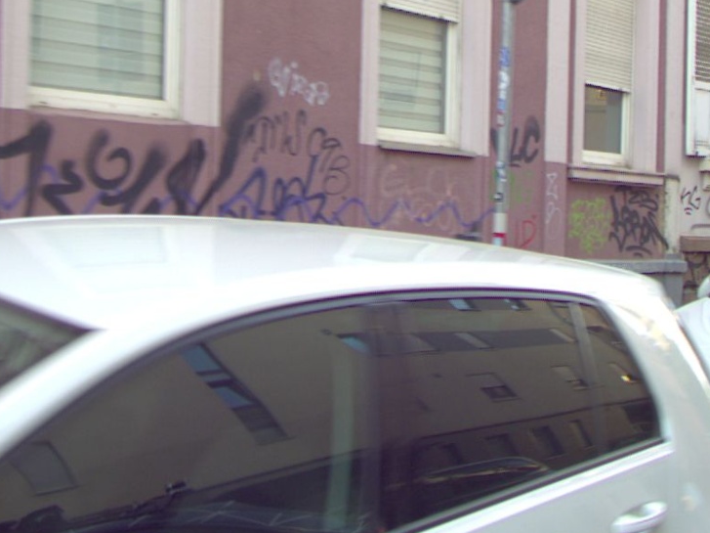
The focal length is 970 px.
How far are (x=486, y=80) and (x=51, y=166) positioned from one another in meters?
3.84

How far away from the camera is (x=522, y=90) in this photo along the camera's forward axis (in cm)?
815

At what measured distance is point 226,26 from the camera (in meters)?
6.08

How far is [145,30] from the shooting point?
601 cm

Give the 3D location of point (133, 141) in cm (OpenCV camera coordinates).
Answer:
(-133, -72, 571)

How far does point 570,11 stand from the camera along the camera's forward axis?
8.55 metres

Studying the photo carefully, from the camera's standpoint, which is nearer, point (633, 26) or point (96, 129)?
point (96, 129)

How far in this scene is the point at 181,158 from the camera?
5.94 m

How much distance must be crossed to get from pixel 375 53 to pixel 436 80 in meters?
1.00

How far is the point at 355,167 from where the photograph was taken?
22.6ft

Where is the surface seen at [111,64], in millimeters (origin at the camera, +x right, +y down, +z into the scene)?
(-1502, -1201, 5855)

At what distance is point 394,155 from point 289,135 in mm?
966

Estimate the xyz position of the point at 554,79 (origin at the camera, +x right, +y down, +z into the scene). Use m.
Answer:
(1.71, -1.56, 8.43)

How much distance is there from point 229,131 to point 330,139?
828mm

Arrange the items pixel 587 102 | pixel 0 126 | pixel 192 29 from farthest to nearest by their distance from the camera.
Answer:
pixel 587 102 → pixel 192 29 → pixel 0 126

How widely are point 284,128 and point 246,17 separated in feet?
2.47

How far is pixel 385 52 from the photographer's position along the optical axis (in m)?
7.47

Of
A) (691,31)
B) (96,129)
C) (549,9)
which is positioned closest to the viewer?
(96,129)

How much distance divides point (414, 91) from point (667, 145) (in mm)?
3431

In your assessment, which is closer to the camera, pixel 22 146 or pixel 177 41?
pixel 22 146

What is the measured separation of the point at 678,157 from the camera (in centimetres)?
1004

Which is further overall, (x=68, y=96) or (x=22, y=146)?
(x=68, y=96)

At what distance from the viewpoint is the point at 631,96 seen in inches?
386
